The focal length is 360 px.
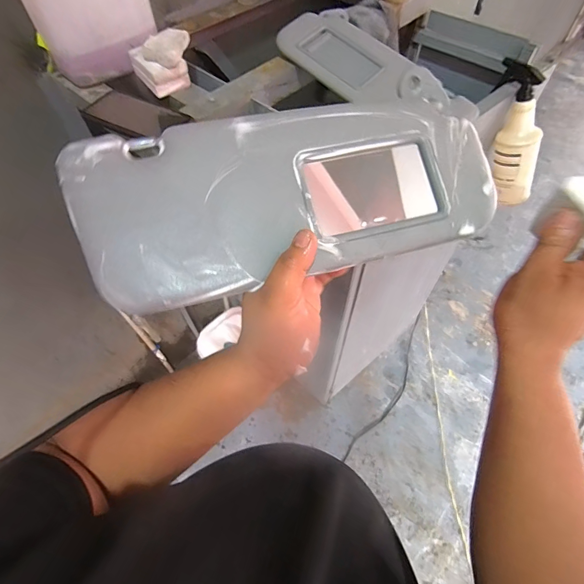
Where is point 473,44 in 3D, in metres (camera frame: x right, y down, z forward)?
(0.446, -0.608, 0.875)

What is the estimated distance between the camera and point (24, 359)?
3.503ft

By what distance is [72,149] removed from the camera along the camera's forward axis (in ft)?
0.959

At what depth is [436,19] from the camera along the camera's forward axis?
906 millimetres

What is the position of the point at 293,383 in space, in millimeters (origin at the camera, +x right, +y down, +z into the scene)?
(8, 412, 1598)

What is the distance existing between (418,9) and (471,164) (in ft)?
2.440

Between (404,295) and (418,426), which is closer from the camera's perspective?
(404,295)

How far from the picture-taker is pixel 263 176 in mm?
308

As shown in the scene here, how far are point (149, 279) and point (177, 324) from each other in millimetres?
1141

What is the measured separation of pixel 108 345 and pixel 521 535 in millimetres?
1231

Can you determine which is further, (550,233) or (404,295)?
(404,295)

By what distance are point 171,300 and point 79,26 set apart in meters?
0.564

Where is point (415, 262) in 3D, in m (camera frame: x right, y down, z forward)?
(0.347, -0.082, 1.001)

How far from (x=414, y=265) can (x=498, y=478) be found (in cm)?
77.6

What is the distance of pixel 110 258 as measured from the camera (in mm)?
281

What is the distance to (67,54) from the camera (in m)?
0.586

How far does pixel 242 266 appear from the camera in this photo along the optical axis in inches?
11.60

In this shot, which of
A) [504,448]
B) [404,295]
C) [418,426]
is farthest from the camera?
[418,426]

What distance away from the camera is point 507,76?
27.99 inches

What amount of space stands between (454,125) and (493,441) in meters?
0.297

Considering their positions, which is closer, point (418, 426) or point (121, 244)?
point (121, 244)

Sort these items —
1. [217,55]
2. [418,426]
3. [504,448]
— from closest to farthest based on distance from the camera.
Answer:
[504,448] < [217,55] < [418,426]

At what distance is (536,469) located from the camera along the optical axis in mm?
286
